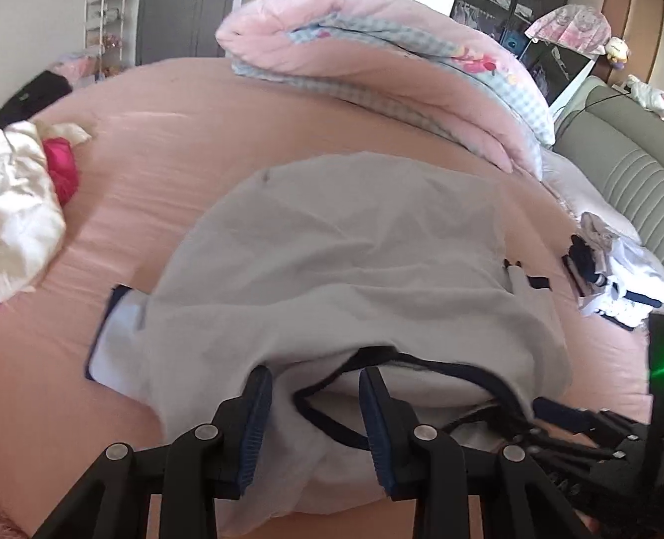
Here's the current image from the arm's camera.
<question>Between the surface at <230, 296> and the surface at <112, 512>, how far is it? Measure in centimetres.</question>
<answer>15.5 cm.</answer>
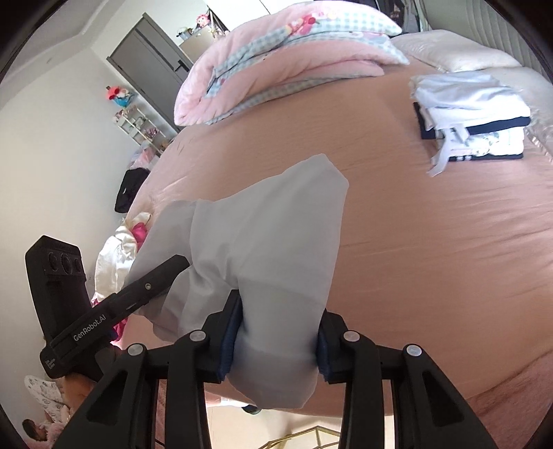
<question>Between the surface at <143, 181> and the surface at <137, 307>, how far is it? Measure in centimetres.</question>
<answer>227.2 cm.</answer>
